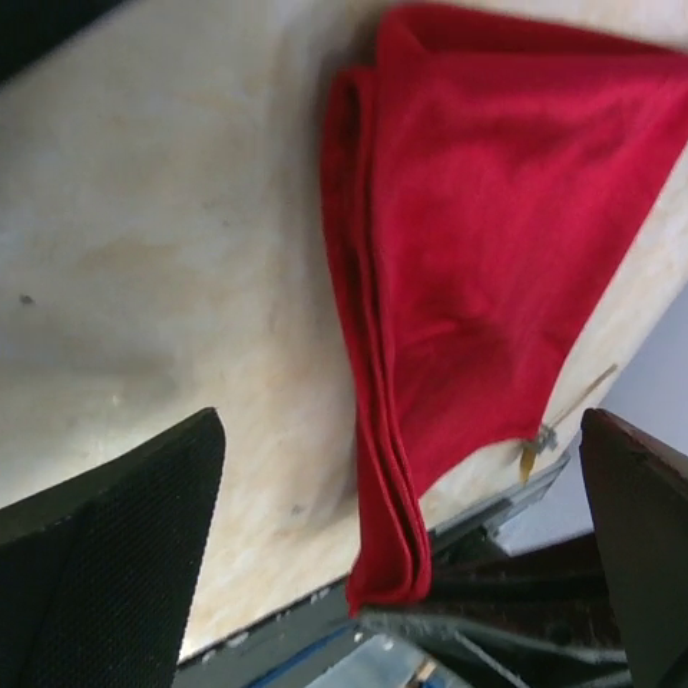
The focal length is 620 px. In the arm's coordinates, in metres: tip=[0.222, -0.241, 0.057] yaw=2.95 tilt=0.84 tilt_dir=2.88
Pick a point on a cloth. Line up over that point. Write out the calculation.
Cloth: at (506, 132)
Going straight down, the gripper lands at: (274, 323)
Error right in the image ≈ 0.090 m
Error up in the image ≈ 0.019 m
Image right, in the arm's axes = (cos(yaw), sin(yaw)) = (cos(2.95), sin(2.95)) = (-0.982, 0.190)
Image up, in the arm's axes = (-sin(yaw), cos(yaw)) = (-0.190, -0.982)
Move = error right × image right + error up × image up = 0.090 × (-0.982, 0.190) + 0.019 × (-0.190, -0.982) = (-0.092, -0.002) m
New position = tip + move = (0.222, -0.241) + (-0.092, -0.002) = (0.130, -0.243) m
Length of the move = √((-0.092)² + (-0.002)²) = 0.092 m
Lined up to begin with (within 0.02 m)? 0.092 ≥ 0.02, so no
